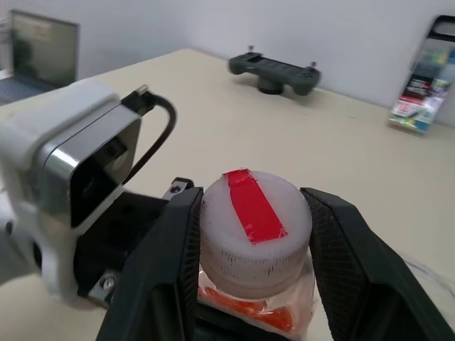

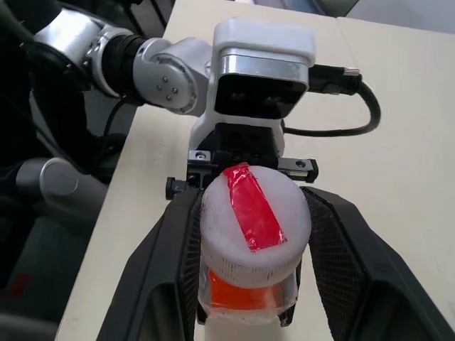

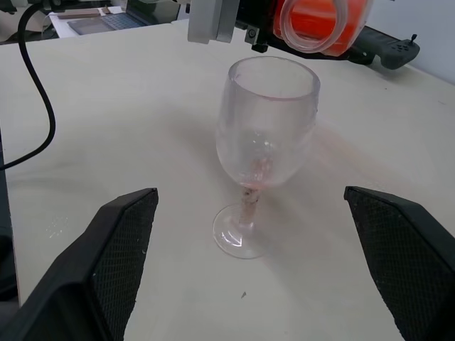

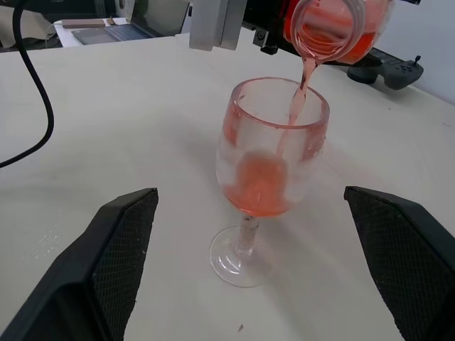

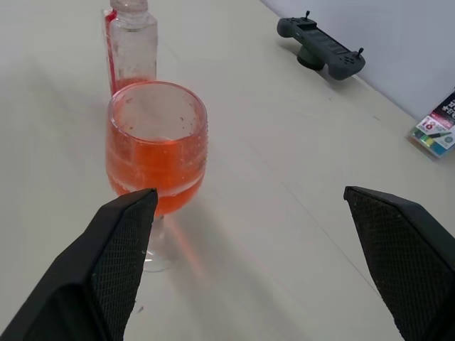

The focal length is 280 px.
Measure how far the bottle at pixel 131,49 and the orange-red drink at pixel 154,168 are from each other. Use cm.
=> Best guess: 17.9 cm.
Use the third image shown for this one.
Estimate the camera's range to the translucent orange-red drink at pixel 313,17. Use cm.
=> Looks like 18.4 cm.
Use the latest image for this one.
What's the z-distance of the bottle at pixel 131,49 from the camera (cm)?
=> Approximately 28.7 cm.
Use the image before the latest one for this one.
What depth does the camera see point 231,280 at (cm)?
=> Its depth is about 25.3 cm.
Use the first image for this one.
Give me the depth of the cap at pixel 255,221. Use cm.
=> It's roughly 8.6 cm from the lens.
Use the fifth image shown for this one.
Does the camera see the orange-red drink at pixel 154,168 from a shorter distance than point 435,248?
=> No
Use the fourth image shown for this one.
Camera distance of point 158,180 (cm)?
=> Its depth is about 33.6 cm.
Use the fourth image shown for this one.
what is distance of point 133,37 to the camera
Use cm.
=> Roughly 101.1 cm from the viewpoint.
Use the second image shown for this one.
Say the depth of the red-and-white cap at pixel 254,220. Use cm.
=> Looks like 8.7 cm.
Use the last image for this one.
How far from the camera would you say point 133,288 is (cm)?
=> Estimated at 7.6 cm.
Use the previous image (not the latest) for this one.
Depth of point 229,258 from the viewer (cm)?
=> Roughly 26.9 cm from the viewpoint.
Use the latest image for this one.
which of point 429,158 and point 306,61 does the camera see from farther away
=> Point 306,61 is the more distant one.
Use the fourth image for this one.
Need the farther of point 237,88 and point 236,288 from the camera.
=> The more distant is point 236,288.
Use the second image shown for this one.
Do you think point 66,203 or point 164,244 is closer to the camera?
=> Point 164,244 is the nearer one.
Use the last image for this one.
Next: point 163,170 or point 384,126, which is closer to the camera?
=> Point 163,170, I think.
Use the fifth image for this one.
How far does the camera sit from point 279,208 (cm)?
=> Depth: 34.9 cm.
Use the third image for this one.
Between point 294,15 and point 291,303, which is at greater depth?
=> Point 291,303.
